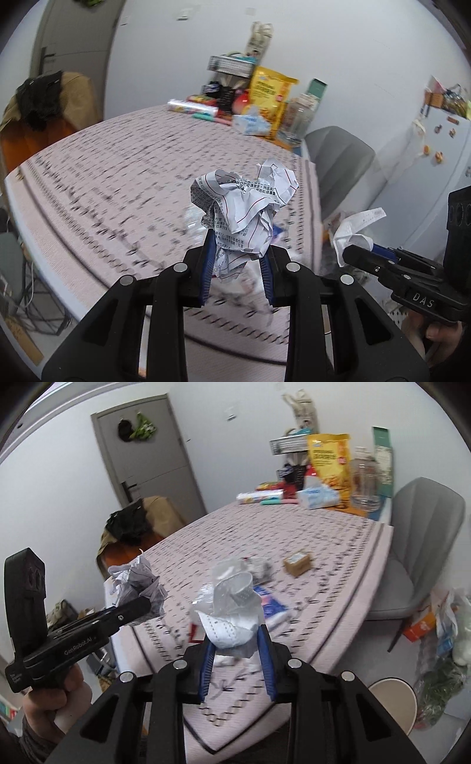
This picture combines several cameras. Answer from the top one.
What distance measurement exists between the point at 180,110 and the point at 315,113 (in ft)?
2.55

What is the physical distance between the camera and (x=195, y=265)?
8.2 centimetres

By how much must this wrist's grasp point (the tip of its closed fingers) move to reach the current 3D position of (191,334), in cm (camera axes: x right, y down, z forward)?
(-4.5, 11.7, 0.9)

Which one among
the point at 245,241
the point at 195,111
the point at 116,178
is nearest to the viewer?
the point at 245,241

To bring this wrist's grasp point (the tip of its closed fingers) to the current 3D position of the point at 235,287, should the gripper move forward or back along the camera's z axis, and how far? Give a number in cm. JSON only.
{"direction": "forward", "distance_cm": 7.1}

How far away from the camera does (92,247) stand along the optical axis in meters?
0.17

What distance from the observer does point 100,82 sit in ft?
3.88

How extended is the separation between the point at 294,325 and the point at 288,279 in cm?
2.7

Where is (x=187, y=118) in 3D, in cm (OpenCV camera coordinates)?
(-17.8, -26.4, 62.9)

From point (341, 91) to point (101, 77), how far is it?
2057 mm

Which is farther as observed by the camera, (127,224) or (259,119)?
(259,119)

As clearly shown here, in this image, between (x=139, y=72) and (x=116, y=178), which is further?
(x=139, y=72)

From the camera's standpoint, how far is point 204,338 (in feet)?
0.46

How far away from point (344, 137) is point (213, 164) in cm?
84.5

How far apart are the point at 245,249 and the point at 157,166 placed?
312 mm

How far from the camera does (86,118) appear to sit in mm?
485

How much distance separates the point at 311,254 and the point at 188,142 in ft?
1.31

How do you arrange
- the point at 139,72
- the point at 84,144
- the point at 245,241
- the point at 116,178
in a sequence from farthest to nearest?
the point at 139,72, the point at 84,144, the point at 116,178, the point at 245,241

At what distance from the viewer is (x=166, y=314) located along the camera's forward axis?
1.92 inches

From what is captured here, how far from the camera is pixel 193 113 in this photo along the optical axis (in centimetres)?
65.2

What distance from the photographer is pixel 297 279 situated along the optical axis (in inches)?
2.71

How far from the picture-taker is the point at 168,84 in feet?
3.70

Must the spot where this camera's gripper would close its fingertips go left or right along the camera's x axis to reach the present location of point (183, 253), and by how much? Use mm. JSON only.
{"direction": "left", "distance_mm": 66}

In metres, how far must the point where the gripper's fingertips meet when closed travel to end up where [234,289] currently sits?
0.11

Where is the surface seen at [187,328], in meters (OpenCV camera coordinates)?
(-0.050, 0.147, 0.143)

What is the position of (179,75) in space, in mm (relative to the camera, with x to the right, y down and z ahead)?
(-400, -814, 1071)

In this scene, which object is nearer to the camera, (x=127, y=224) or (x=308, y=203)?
(x=127, y=224)
